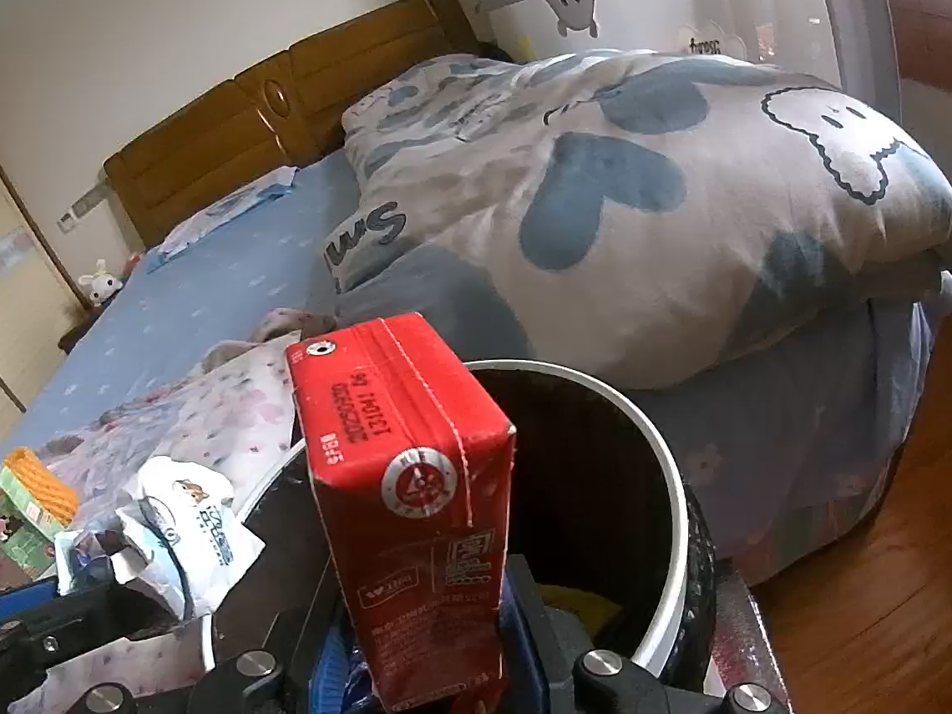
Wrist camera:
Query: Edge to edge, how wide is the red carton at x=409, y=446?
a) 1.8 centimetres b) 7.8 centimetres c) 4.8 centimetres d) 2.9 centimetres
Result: d) 2.9 centimetres
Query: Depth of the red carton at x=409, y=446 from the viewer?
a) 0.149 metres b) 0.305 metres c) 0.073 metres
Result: c) 0.073 metres
